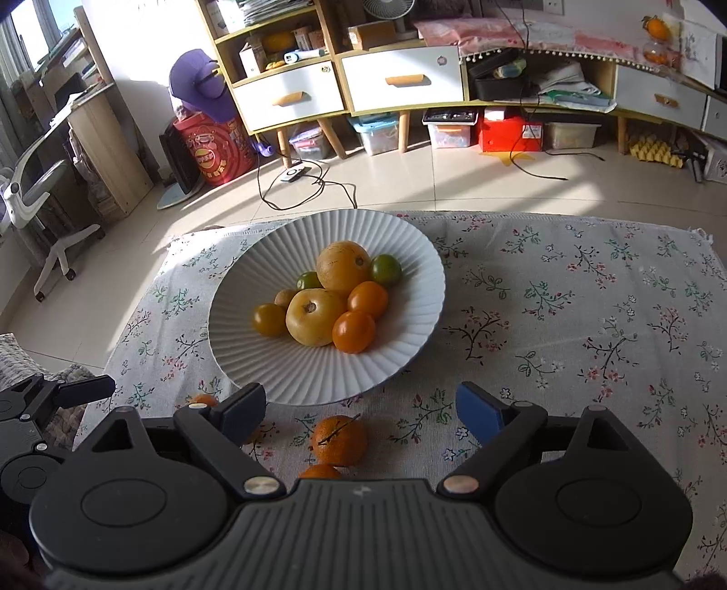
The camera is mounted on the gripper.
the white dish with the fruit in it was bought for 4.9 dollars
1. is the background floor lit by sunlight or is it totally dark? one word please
sunlight
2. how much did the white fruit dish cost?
the white fruit dish cost 4.9 dollars.
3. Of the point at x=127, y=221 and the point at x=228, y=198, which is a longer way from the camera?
point at x=127, y=221
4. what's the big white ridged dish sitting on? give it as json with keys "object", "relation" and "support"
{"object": "white ridged dish", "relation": "on", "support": "floral tablecloth"}
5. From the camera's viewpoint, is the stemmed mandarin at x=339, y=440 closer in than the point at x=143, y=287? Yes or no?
Yes.
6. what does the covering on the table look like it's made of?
printed fabric
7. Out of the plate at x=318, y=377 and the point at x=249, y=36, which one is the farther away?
point at x=249, y=36
